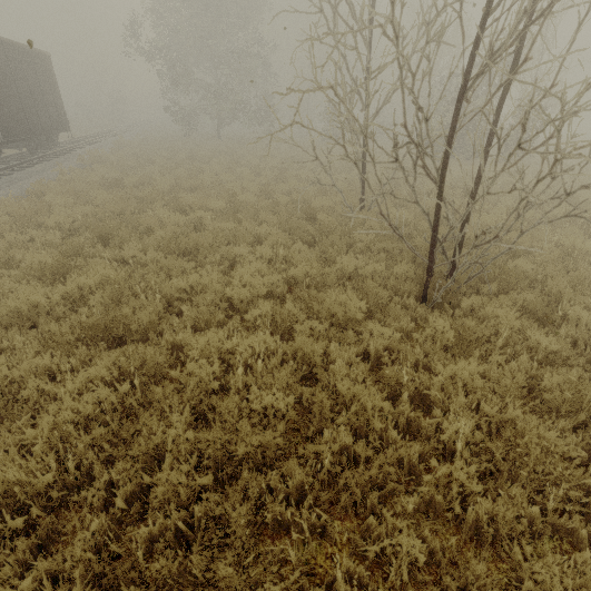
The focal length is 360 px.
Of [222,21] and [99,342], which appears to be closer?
[99,342]

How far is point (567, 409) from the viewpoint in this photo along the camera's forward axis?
3.78m

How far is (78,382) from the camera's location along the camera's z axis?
4026 millimetres

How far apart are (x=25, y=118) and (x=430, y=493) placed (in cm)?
2019

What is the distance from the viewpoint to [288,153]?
75.9 feet

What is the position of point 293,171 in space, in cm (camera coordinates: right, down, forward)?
(-7, -567, 1640)

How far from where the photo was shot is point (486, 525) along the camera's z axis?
299 centimetres

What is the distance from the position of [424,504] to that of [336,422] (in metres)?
1.06

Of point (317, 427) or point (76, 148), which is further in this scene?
point (76, 148)

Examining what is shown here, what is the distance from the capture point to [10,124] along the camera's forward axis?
14.5m

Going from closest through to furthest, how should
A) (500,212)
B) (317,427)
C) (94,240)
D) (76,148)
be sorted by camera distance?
(317,427) → (94,240) → (500,212) → (76,148)

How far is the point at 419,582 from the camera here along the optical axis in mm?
2708

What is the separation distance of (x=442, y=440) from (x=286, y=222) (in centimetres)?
697

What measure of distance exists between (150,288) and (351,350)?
3939mm

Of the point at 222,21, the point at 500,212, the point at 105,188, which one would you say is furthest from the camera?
the point at 222,21

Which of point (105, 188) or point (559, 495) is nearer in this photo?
point (559, 495)

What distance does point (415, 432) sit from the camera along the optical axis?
3.96m

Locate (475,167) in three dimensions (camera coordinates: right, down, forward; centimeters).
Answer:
(931, -658, 1802)

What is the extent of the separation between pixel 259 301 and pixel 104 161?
58.2 feet

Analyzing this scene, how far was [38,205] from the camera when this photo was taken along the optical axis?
10.7 m

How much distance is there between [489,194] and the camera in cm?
479

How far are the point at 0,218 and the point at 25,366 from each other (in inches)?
302
